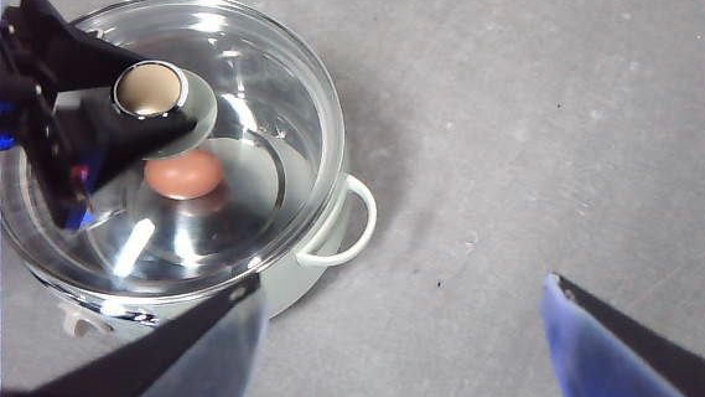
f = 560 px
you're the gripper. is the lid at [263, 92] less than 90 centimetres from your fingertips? yes
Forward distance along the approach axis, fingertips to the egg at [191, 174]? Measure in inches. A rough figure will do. roughly 11 inches
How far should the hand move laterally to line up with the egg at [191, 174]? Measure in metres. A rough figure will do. left 0.17 metres
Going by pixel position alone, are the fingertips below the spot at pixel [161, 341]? no
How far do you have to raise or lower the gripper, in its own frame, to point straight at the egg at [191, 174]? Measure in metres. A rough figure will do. down 0.08 metres
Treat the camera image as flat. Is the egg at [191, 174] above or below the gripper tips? above
